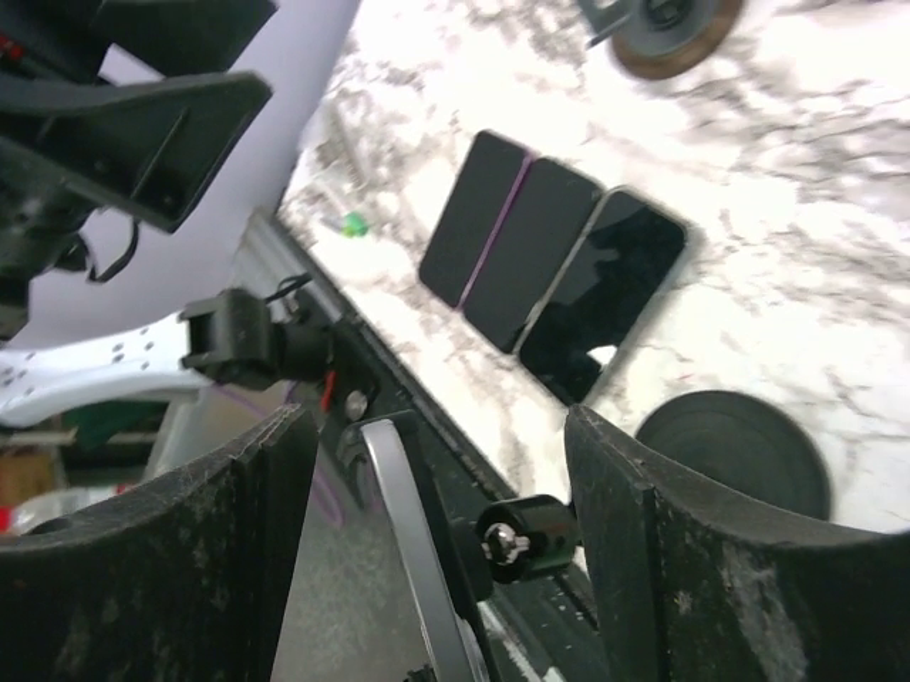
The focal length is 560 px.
Euclidean distance the brown disc at (668, 64) to the phone at (494, 166) - 0.15 m
length of the phone at (494, 166) - 0.14 m
the brown disc compared to the phone at (494, 166), nearer - The brown disc
